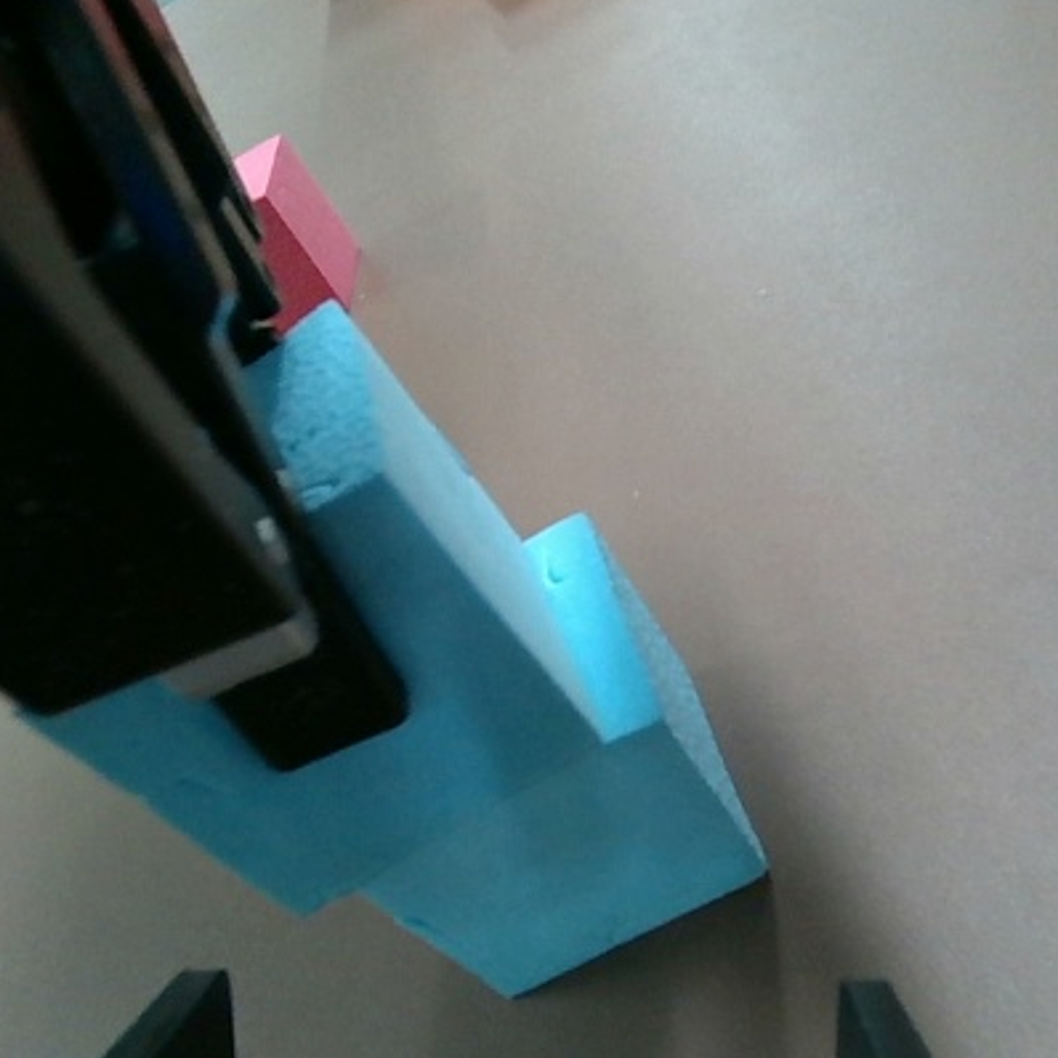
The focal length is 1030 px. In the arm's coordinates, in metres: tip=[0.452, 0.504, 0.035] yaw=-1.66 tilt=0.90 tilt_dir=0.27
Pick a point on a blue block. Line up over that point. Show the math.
Blue block: pixel (548, 809)
Going straight down, the gripper lands at: (544, 1000)
Gap right in the picture ~ 0.004 m
Gap up in the picture ~ 0.030 m
Picture right, in the arm's axes = (cos(yaw), sin(yaw)) = (cos(-1.66), sin(-1.66)) = (-0.089, -0.996)
Picture up, in the arm's axes = (-sin(yaw), cos(yaw)) = (0.996, -0.089)
Move = gap right * picture right + gap up * picture up = 0.004 * (-0.089, -0.996) + 0.030 * (0.996, -0.089) = (0.030, -0.007) m
Target = tip + move = (0.452, 0.504) + (0.030, -0.007) = (0.482, 0.497) m
Distance to move = sqrt(0.030**2 + (-0.007)**2) = 0.031 m
Lined up to begin with (within 0.02 m)? 0.031 >= 0.02, so no
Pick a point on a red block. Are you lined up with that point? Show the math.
Red block: pixel (307, 243)
Going straight down, the gripper lands at: (544, 1000)
Gap right in the picture ~ -0.126 m
Gap up in the picture ~ 0.340 m
Picture right, in the arm's axes = (cos(yaw), sin(yaw)) = (cos(-1.66), sin(-1.66)) = (-0.089, -0.996)
Picture up, in the arm's axes = (-sin(yaw), cos(yaw)) = (0.996, -0.089)
Move = gap right * picture right + gap up * picture up = -0.126 * (-0.089, -0.996) + 0.340 * (0.996, -0.089) = (0.350, 0.095) m
Target = tip + move = (0.452, 0.504) + (0.350, 0.095) = (0.802, 0.599) m
Distance to move = sqrt(0.350**2 + 0.095**2) = 0.363 m
Lined up (within 0.02 m)? 0.363 >= 0.02, so no
